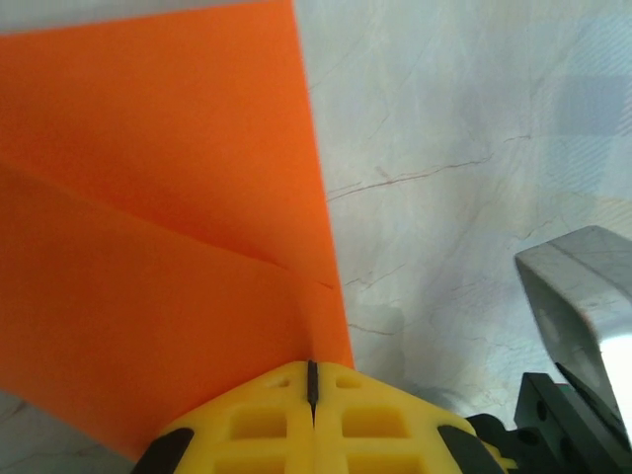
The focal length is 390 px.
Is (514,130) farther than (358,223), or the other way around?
(514,130)

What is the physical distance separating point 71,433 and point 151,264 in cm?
3.0

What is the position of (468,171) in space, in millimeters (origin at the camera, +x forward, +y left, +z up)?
(133, -55, 23)

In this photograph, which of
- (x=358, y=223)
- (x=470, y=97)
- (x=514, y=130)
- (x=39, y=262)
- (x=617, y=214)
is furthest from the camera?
(x=617, y=214)

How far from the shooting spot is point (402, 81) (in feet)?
0.321

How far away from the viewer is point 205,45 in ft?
0.204

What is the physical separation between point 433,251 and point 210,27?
97mm

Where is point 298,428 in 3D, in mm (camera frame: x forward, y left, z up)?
(63, 2, -31)

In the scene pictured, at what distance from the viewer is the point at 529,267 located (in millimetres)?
101

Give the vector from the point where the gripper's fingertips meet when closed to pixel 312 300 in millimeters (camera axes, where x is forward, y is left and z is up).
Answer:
(1, 0, 20)

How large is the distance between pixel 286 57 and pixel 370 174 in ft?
0.120

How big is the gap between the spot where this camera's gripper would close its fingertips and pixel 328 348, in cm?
1.2

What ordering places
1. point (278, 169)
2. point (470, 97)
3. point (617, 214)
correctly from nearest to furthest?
point (278, 169)
point (470, 97)
point (617, 214)

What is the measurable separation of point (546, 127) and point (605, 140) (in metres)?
0.120

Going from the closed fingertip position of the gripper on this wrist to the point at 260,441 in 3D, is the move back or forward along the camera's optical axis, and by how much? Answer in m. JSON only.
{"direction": "back", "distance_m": 0.033}

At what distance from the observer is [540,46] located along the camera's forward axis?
0.489 ft

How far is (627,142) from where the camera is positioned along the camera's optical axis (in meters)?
0.302

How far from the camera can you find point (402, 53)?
3.74 inches

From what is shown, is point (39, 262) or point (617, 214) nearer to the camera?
point (39, 262)

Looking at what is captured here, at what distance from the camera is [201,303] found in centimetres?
7.3

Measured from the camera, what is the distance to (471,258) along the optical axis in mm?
153

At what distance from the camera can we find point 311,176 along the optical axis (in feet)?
0.277

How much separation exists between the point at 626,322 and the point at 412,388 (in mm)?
85

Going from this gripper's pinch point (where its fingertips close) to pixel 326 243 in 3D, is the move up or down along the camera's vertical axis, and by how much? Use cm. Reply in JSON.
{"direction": "up", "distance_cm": 3.4}

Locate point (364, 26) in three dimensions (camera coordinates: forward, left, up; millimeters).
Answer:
(85, -12, 47)

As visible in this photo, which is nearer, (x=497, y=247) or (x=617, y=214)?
(x=497, y=247)
